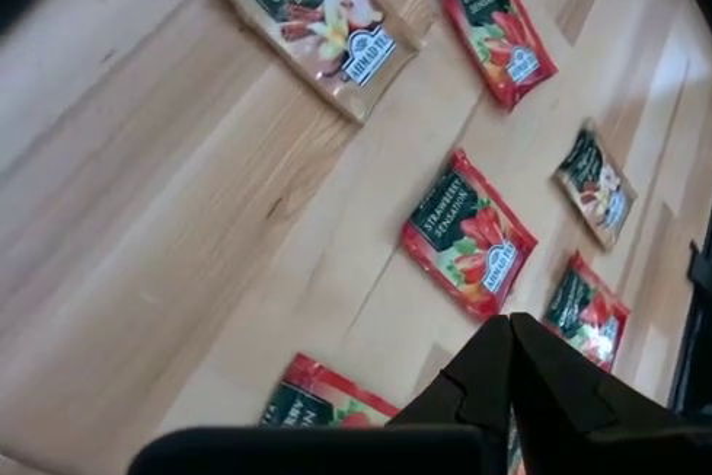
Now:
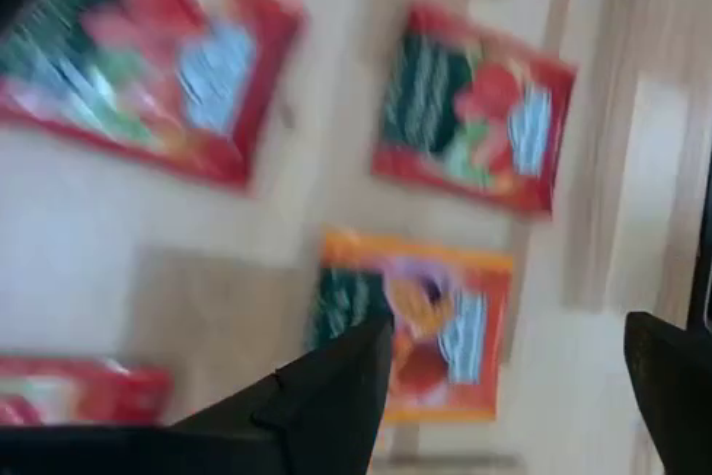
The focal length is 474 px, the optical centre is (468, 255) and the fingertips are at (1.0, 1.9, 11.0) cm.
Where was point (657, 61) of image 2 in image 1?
[658, 318]
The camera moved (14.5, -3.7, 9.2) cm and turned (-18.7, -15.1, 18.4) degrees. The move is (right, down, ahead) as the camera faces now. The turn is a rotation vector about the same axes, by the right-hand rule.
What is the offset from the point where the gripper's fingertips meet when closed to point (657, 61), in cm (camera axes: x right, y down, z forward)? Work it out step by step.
Match in image 1: (658, 318)
Lens distortion: small
Corrected for the turn = (658, 318) rotated by (18.7, 15.1, -18.4) degrees = (819, 61)
Shift in x = 819 - 657 = 162 px
Pixels from centre = 819 - 468 = 351 px
Depth = (focal length · move right - pixels from centre · move ahead) / shift = (474 · 14.5 - 351 · 9.2) / 162 = (6873 - 3229.2) / 162 = 3643.8 / 162 = 22.5 cm
Right of the camera = (x - centre x) · depth / focal length = (657 - 468) · 22.5 / 474 = 9.0 cm
Down from the camera = (y - centre y) · depth / focal length = (61 - 255) · 22.5 / 474 = -9.2 cm
From the fingertips = (right, down, depth) - fingertips = (9.0, -9.2, 22.5) - (1.0, 1.9, 11.0) = (8.0, -11.1, 11.5) cm
Between the fingers? no
